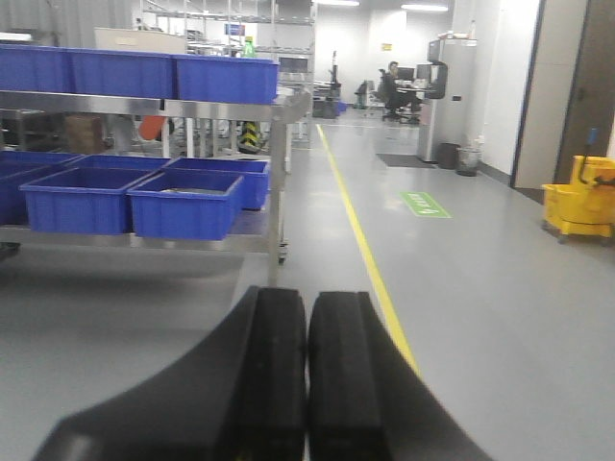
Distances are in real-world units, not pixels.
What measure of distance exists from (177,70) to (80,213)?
2.033 ft

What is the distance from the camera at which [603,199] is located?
2.851 metres

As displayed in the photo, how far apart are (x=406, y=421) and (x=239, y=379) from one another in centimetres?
2.7

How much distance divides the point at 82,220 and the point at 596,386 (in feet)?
6.120

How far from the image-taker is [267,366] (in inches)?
3.41

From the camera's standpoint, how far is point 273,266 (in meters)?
1.799

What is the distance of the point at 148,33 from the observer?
1722 millimetres

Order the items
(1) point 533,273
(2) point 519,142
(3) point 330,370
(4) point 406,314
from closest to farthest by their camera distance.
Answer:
1. (3) point 330,370
2. (4) point 406,314
3. (1) point 533,273
4. (2) point 519,142

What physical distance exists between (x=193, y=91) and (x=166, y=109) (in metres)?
0.120

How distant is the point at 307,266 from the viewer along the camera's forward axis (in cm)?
246.1

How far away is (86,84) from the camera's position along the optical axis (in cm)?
170.0

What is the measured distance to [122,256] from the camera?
8.261 feet

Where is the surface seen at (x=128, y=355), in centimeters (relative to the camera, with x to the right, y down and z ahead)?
(-58.5, 52.3, 168.7)

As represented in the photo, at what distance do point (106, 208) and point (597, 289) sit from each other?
7.547 feet

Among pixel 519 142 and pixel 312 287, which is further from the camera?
pixel 519 142

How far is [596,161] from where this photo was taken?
9.494ft

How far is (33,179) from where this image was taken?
1.967 metres

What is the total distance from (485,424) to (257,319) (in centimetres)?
157.1

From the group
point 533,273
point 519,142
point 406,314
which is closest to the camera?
point 406,314

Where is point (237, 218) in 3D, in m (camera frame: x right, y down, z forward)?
(-0.241, 0.045, 2.023)

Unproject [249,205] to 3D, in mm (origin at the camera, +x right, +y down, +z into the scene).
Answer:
(-207, -13, 2180)

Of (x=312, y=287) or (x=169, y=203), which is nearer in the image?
(x=169, y=203)
